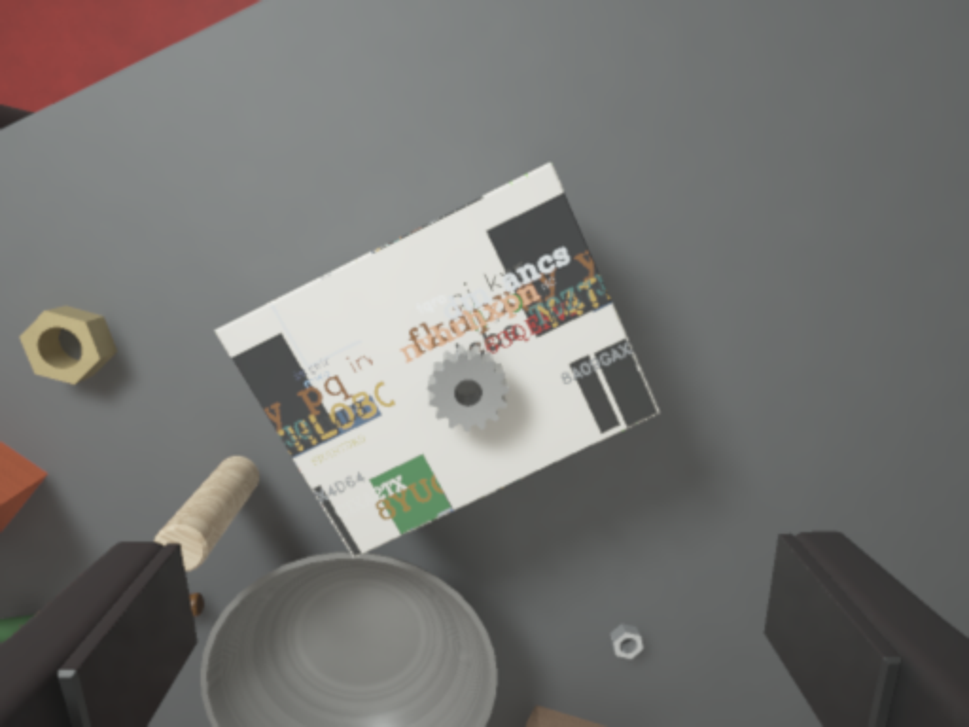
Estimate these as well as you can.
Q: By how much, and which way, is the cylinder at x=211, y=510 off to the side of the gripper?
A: 12 cm to the left
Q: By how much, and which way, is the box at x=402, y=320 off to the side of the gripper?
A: 3 cm to the left
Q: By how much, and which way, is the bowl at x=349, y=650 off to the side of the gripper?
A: 8 cm to the left
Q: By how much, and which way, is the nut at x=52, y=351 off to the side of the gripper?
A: 21 cm to the left
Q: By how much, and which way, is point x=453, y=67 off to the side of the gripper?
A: 1 cm to the left
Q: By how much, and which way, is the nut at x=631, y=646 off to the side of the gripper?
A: 9 cm to the right
